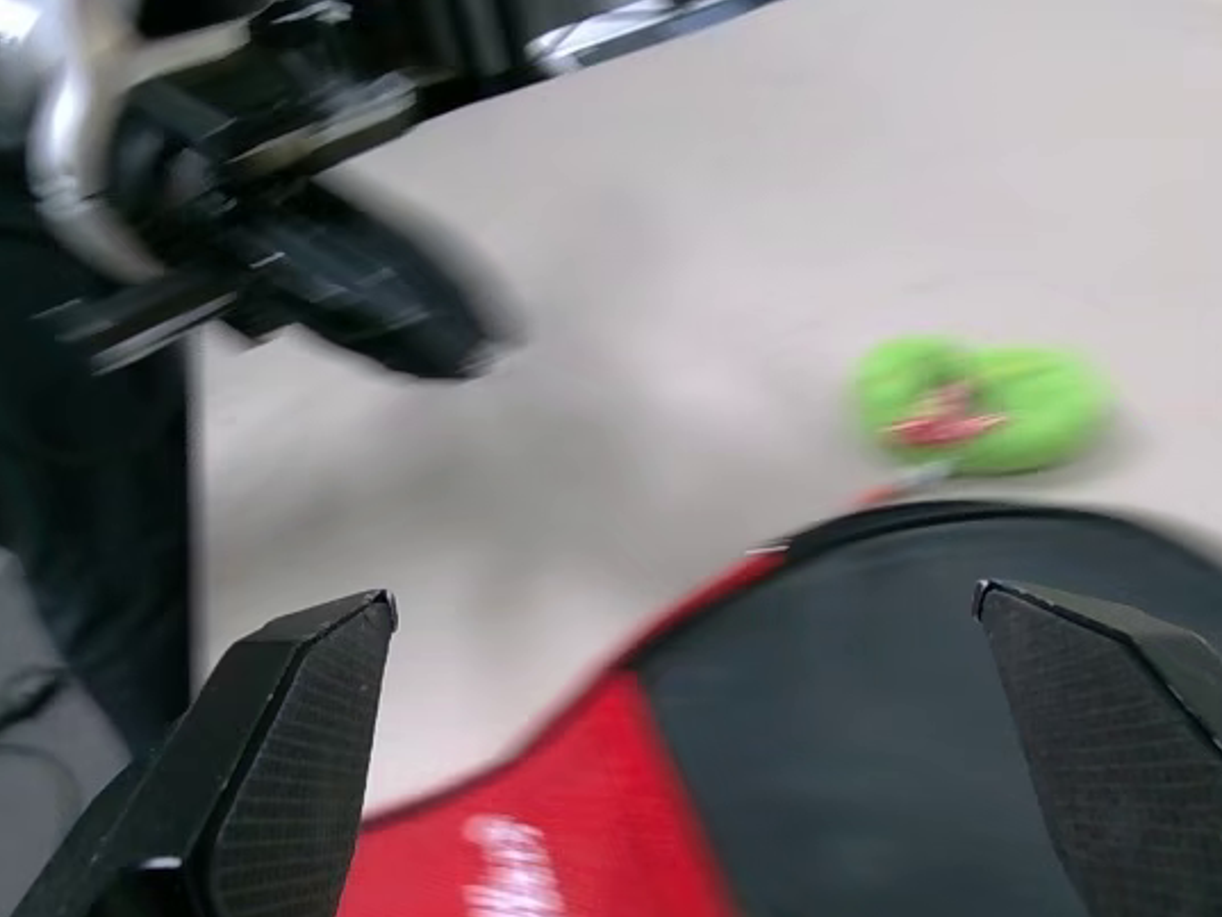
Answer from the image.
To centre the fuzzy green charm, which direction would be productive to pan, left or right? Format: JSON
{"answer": "right"}
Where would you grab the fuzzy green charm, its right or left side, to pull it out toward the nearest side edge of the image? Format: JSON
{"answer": "right"}
